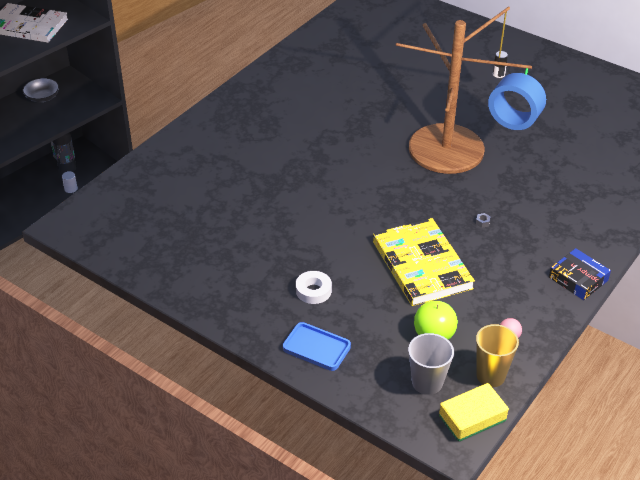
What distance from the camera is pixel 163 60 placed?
4.01 meters

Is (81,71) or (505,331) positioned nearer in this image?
(505,331)

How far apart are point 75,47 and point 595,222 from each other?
1896 millimetres

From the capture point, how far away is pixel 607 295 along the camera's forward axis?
199.7 cm

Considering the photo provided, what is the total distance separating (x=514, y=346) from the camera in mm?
1781

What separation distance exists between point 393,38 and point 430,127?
374 millimetres

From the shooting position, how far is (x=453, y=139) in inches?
89.97

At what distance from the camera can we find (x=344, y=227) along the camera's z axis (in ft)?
6.90

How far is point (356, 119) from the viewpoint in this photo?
235.7 centimetres

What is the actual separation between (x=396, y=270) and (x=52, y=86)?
5.760ft

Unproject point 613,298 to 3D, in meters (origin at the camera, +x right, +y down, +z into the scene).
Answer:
(0.804, 0.160, 2.946)

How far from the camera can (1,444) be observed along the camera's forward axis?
215.3cm

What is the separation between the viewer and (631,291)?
289.3 centimetres

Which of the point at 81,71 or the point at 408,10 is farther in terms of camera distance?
the point at 81,71

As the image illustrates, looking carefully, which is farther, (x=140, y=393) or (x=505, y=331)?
(x=505, y=331)

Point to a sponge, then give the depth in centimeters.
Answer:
(473, 412), 173.7 centimeters

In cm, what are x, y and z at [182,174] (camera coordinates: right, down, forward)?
(-28.3, -13.5, 221.6)

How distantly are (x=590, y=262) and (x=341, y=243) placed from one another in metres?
0.47
